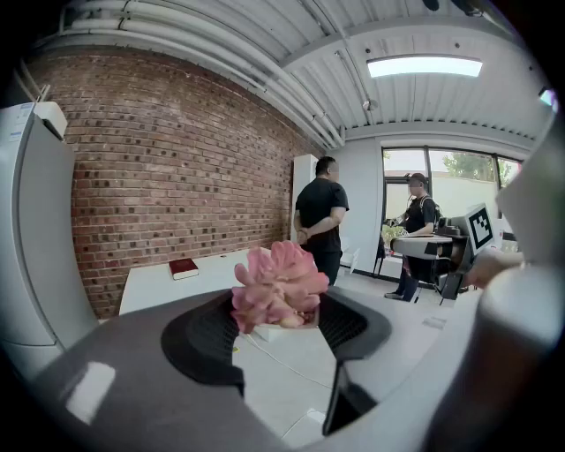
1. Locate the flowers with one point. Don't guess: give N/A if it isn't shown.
278,287
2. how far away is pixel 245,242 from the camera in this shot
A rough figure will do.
around 1.4 meters
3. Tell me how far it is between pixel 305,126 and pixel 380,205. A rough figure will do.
around 2.0 meters
